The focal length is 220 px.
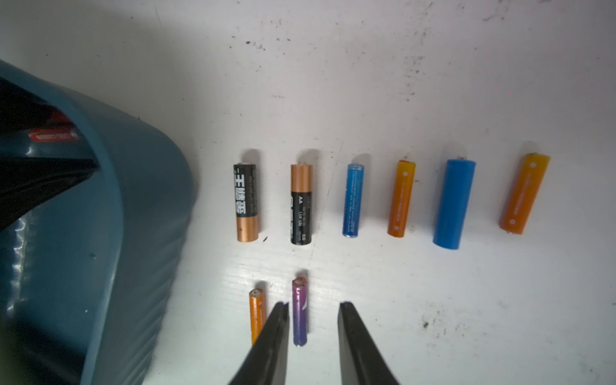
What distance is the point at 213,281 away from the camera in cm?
16.4

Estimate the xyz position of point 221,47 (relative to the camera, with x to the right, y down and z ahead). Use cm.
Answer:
(-5.6, -8.8, 14.1)

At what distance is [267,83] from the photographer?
0.458 ft

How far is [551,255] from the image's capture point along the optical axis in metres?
0.132

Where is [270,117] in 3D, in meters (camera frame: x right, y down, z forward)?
(-0.025, -0.046, 0.142)

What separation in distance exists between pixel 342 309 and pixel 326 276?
6.7cm

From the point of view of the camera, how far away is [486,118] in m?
0.126

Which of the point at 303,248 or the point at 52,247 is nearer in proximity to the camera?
the point at 303,248

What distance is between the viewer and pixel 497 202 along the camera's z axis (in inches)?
5.18

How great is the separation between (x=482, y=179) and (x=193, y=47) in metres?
0.199

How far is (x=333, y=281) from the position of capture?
15.1 centimetres

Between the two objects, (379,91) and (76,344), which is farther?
(76,344)

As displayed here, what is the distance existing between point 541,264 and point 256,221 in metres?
0.180

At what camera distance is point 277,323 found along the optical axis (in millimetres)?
80

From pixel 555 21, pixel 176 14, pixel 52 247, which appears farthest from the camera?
pixel 52 247

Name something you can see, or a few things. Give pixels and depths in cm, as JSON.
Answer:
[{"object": "purple battery", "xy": [299, 311], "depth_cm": 15.0}, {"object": "red battery", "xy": [53, 135], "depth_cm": 13.8}]

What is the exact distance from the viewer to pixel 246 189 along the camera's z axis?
0.138m

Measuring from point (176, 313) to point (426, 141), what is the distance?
0.218 m
